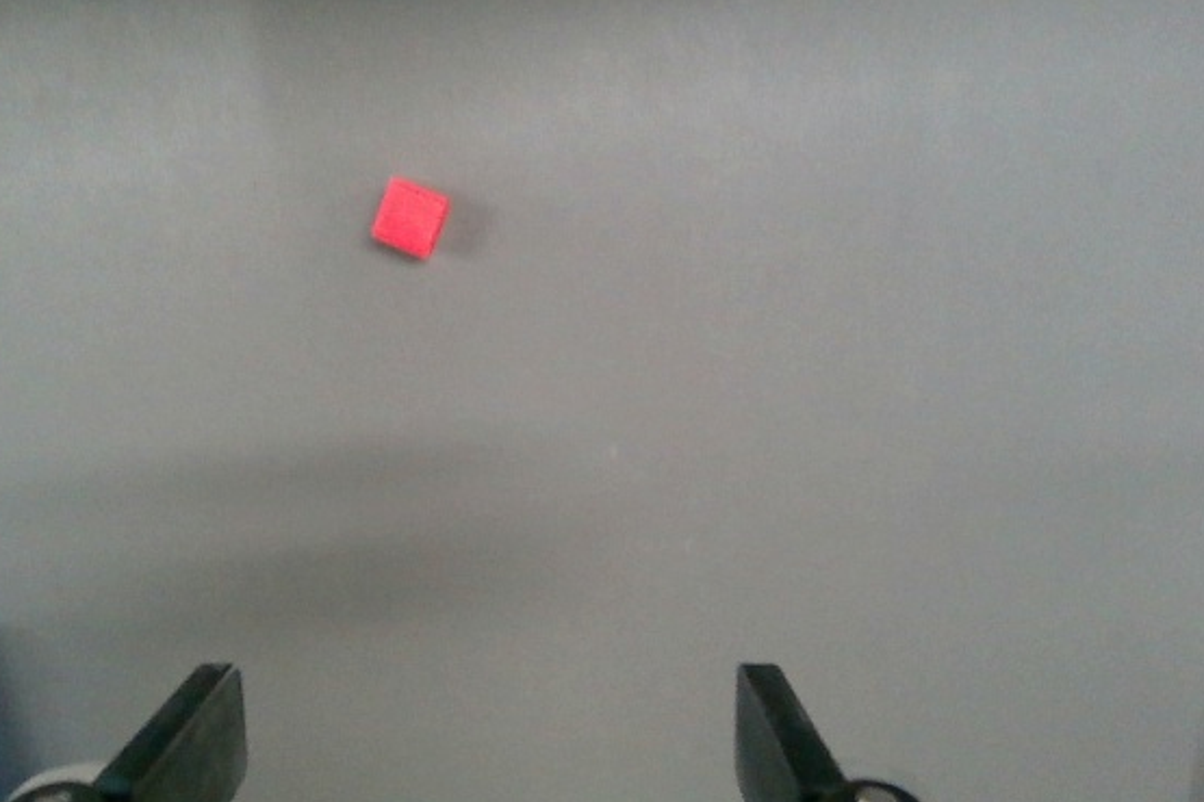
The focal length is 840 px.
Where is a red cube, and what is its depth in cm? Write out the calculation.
Location: (411, 220)
Edges: (397, 250), (422, 187)
Apparent span = sqrt((422 - 397)^2 + (250 - 187)^2) = 68 px
Physical span ≈ 4.0 cm
Depth = focal length * physical span / apparent span = 840 * 4.0 / 68 = 49.4 cm
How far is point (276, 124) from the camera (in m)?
0.517
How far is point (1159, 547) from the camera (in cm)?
58.8
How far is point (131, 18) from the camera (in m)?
0.502
